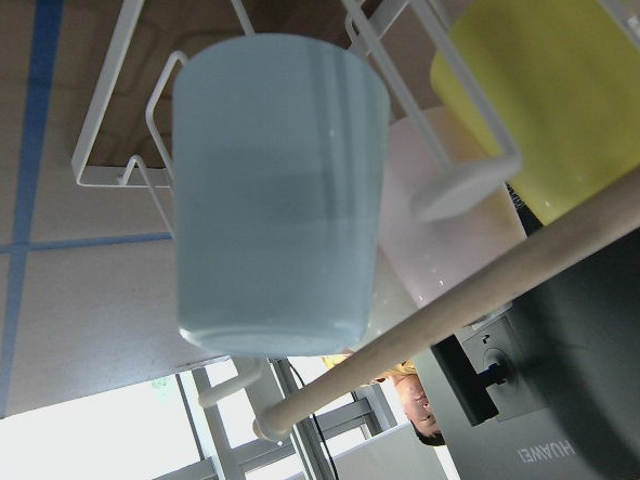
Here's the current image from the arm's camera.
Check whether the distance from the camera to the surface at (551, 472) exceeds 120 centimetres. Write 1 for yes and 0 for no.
0

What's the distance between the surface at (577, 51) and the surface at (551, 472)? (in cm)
around 63.4 centimetres

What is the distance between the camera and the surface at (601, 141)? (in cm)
around 16.2 centimetres

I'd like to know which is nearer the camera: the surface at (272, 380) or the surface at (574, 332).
the surface at (272, 380)

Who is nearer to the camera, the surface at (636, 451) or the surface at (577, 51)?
the surface at (577, 51)

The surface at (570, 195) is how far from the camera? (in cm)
around 17.3 centimetres

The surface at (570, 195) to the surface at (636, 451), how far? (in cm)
around 48.7 centimetres

